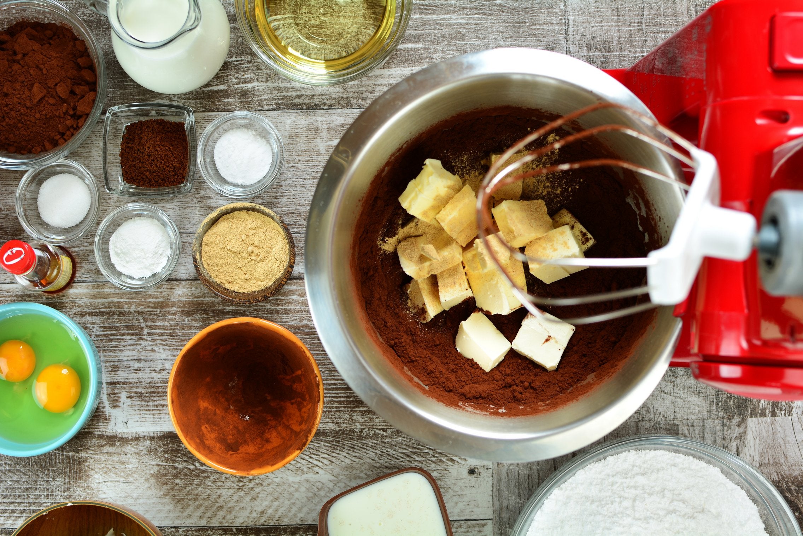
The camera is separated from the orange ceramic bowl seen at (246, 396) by 490 millimetres.
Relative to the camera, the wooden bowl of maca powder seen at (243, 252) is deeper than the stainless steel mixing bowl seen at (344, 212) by 80 millimetres.
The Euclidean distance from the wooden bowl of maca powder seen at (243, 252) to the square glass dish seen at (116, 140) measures 126 millimetres.
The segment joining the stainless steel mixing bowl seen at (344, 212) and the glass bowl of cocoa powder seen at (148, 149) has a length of 174 millimetres.
